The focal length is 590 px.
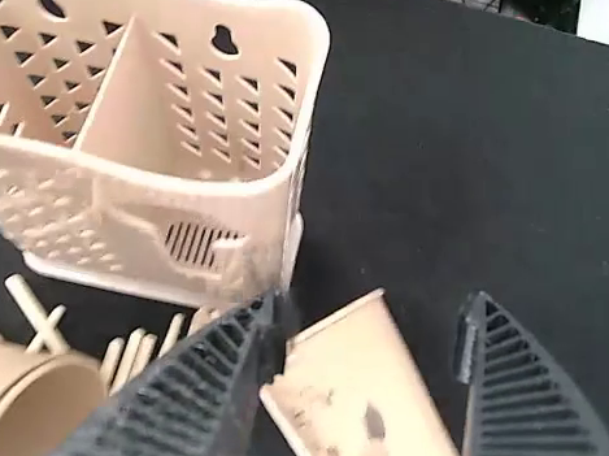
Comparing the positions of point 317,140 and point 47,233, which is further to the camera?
point 317,140

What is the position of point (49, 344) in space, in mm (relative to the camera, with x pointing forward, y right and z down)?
(302, -128, 59)

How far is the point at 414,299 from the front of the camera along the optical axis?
31.9cm

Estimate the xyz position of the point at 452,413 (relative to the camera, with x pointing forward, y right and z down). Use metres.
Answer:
(0.301, 0.075, 0.094)

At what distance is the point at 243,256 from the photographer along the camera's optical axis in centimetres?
22.3

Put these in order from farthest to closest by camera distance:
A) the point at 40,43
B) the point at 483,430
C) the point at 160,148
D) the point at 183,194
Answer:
1. the point at 160,148
2. the point at 40,43
3. the point at 183,194
4. the point at 483,430

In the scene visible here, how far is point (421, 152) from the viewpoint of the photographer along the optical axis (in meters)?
0.35

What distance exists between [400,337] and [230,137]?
0.448 feet

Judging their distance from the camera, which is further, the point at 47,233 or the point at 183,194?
the point at 47,233

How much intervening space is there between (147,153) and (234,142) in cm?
4.3

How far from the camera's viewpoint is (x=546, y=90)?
0.36 m

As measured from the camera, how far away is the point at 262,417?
0.30 metres

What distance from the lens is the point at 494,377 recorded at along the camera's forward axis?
99mm

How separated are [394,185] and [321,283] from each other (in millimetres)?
73

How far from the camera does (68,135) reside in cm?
31.2

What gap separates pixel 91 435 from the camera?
3.54 inches

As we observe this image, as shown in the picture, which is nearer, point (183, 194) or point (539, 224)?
point (183, 194)

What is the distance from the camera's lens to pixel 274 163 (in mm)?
309

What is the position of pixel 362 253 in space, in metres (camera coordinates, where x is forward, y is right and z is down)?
(0.326, 0.032, 0.014)

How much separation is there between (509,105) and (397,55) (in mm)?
76

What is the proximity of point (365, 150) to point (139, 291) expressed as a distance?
0.15 meters

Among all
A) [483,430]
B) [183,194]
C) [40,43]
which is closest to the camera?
[483,430]
